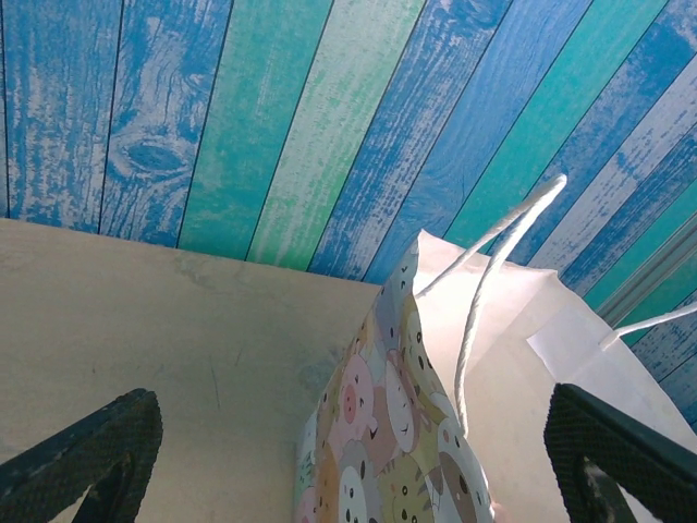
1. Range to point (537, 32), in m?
Roughly 0.504m.
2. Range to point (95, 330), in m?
Roughly 0.423m.
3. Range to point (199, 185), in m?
Roughly 0.535m.
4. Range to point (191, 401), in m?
Roughly 0.408m.
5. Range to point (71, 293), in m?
Roughly 0.444m.
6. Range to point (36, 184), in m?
Roughly 0.488m.
